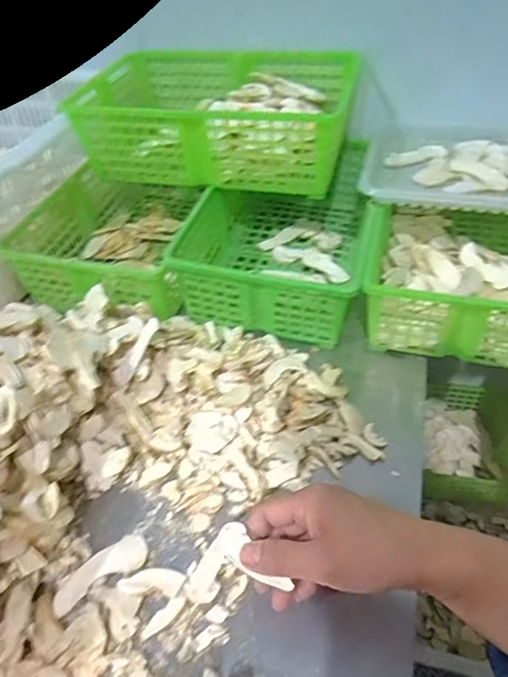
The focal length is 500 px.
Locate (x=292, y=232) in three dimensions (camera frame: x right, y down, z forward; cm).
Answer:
(5.6, -15.6, 72.9)

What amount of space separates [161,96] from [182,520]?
632 millimetres

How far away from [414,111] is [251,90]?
0.255 metres

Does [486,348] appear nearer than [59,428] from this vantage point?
No

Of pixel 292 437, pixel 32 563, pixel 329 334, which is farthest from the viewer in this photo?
pixel 329 334

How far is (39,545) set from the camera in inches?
15.51

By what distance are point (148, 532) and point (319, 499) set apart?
0.577ft

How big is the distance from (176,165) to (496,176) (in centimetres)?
39.7

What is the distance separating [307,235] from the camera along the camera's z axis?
721mm

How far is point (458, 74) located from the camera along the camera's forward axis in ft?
2.187

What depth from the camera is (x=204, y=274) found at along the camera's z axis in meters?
0.542

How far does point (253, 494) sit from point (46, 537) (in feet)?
0.575

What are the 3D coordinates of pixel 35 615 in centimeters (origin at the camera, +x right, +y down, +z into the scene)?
(-17.1, 21.7, 38.9)

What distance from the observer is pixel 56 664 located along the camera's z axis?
363 millimetres

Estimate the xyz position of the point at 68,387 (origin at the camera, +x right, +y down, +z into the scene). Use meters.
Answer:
(-0.171, 0.045, 0.457)

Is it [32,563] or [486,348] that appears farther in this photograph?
[486,348]

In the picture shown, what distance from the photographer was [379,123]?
0.709 metres

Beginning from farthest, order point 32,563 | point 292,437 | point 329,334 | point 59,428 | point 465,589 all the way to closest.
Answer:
point 329,334, point 292,437, point 59,428, point 32,563, point 465,589

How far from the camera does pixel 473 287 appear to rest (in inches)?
22.63

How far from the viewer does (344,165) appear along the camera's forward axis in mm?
779

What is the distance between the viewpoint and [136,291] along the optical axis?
1.890 feet

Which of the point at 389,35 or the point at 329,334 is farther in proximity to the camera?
the point at 389,35

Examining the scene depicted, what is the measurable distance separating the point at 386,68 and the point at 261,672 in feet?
2.476
